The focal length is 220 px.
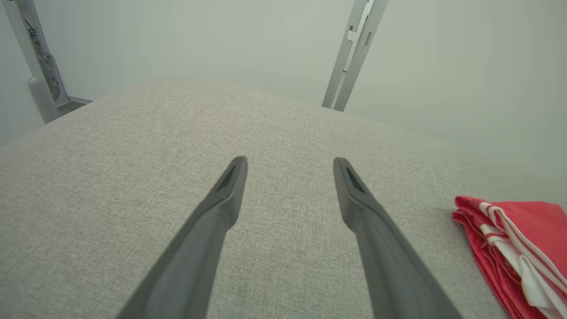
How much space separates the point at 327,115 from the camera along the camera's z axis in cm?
41.1

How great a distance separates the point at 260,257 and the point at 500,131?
3.055 ft

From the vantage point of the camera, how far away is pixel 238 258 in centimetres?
17.5

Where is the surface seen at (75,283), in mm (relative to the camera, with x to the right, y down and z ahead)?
(-146, 93, 143)

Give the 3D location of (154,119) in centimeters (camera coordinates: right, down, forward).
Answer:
(-18.0, -4.5, 30.0)

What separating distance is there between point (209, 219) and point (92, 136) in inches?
10.97

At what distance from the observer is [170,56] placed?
0.72 m

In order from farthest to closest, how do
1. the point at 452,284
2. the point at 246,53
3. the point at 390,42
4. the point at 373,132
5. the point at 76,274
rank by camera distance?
the point at 246,53
the point at 390,42
the point at 373,132
the point at 452,284
the point at 76,274

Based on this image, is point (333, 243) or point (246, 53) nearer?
point (333, 243)

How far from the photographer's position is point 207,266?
0.214ft

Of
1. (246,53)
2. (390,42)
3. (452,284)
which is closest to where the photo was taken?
(452,284)

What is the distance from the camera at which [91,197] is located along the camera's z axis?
192 millimetres

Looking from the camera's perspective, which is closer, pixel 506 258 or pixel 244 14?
pixel 506 258

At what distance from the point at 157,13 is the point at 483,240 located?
888 mm

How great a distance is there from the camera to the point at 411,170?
30.7 cm

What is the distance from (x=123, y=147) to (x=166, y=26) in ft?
1.96

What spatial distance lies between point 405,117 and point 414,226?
606mm

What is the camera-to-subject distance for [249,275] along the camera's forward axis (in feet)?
0.55

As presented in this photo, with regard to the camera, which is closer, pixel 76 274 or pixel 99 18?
pixel 76 274

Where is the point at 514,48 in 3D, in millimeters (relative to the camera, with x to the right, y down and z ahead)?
(641, -285, 566)

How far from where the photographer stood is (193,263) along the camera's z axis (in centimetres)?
6.1

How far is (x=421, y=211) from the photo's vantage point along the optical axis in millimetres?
246

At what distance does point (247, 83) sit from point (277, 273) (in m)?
0.67
